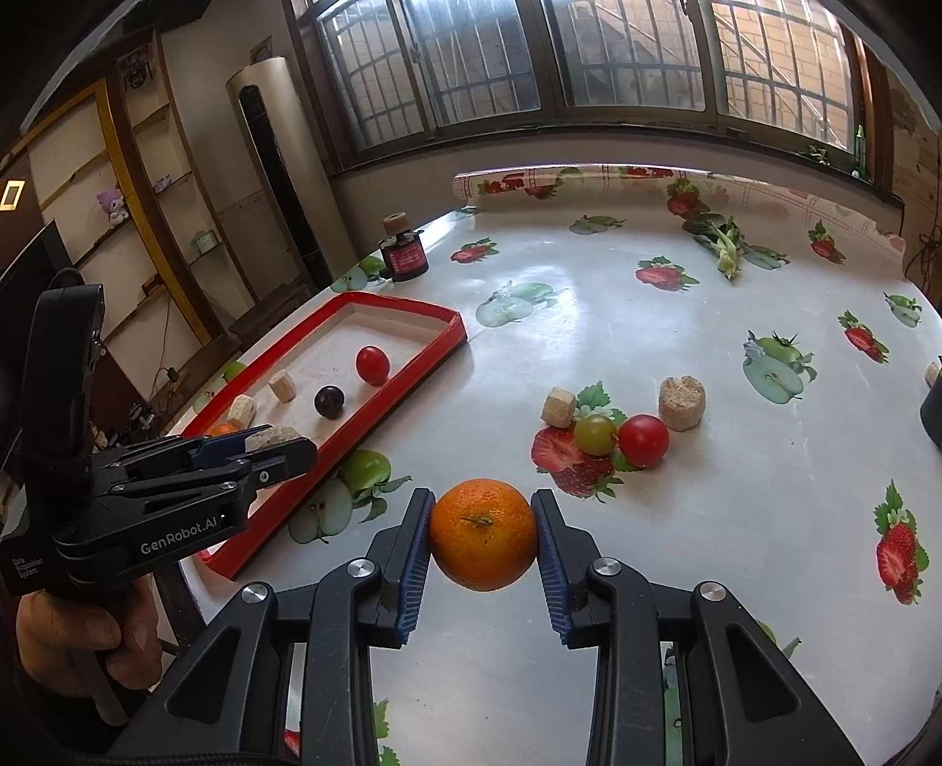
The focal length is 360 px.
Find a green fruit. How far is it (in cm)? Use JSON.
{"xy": [593, 432], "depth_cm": 21.2}
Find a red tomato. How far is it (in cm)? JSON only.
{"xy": [642, 435], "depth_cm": 19.6}
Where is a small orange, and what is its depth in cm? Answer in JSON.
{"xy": [482, 528], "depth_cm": 9.6}
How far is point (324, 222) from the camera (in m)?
1.695
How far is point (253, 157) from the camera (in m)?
1.298
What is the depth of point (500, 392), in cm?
28.0
